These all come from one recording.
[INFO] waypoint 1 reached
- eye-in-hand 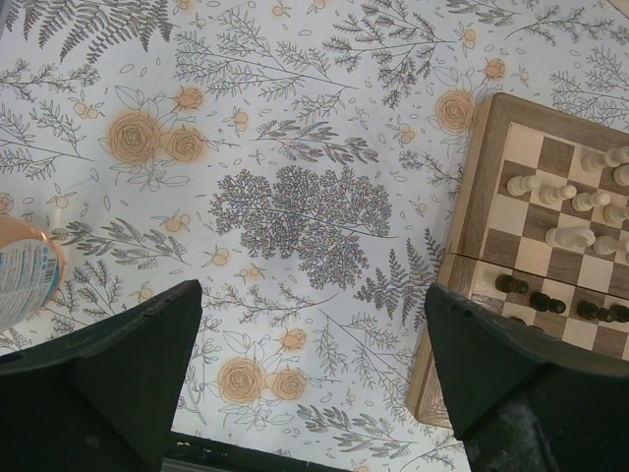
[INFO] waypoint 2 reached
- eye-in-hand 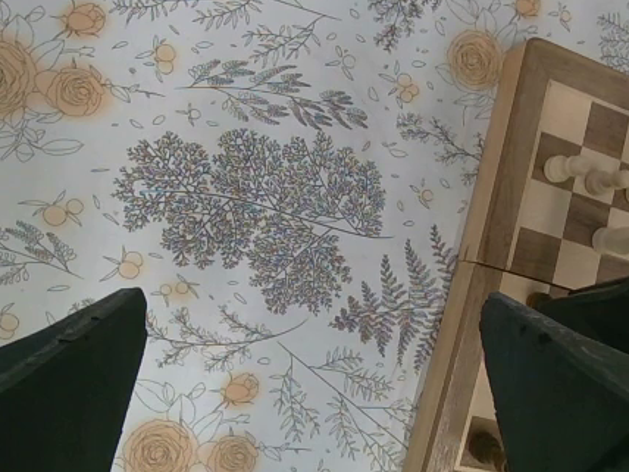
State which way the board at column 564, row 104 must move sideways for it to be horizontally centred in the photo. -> left
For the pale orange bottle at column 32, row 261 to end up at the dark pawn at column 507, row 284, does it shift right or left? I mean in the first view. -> right
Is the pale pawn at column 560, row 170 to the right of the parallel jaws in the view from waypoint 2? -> yes
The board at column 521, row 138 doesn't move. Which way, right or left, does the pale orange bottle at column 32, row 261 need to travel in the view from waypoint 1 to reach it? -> right
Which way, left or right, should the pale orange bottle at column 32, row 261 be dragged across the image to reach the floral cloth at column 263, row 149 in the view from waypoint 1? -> right
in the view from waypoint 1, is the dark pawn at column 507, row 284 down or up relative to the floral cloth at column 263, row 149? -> down
